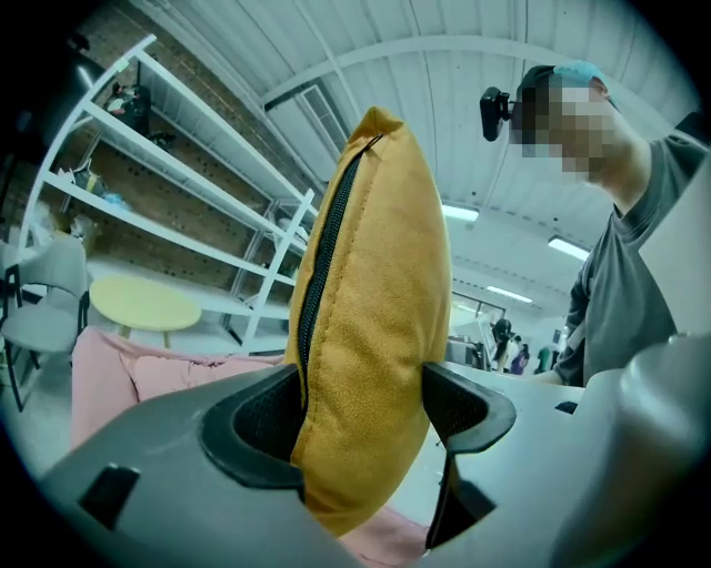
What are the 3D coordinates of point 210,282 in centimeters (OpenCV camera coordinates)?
(-164.9, -1.2, 152.4)

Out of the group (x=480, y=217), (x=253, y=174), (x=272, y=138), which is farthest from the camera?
(x=480, y=217)

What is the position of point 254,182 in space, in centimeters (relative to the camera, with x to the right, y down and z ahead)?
(-116.1, -113.6, 154.8)

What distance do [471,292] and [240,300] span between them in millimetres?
6115

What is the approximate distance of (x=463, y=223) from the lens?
2.445 meters

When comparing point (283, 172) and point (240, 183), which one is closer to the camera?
point (240, 183)

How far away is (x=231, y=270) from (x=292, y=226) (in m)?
0.935

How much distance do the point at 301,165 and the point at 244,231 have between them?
1152mm

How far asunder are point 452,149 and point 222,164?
2.373m

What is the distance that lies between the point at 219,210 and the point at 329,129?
4.730 feet

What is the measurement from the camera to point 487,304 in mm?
4749

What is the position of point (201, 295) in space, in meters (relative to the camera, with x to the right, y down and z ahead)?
(-1.412, 0.111, 1.192)

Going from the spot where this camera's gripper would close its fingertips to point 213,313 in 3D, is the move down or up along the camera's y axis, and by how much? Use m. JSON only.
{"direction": "down", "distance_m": 0.296}

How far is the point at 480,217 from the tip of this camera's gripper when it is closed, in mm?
2541

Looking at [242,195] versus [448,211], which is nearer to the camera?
[242,195]

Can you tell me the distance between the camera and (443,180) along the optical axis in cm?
180.5

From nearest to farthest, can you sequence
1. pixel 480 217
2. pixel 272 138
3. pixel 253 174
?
pixel 253 174, pixel 272 138, pixel 480 217

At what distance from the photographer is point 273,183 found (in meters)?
1.423

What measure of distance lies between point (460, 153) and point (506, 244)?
76.23 inches

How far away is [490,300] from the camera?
4729 mm

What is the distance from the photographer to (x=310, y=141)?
5.146ft

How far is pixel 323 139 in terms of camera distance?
1526 millimetres

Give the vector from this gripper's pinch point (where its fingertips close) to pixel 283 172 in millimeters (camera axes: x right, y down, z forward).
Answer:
(-994, -1525, 1775)

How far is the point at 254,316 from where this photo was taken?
151.4cm

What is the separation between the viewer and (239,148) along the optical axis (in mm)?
947

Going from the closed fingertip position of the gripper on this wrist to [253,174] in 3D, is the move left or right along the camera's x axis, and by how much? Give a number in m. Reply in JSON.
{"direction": "left", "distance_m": 1.061}
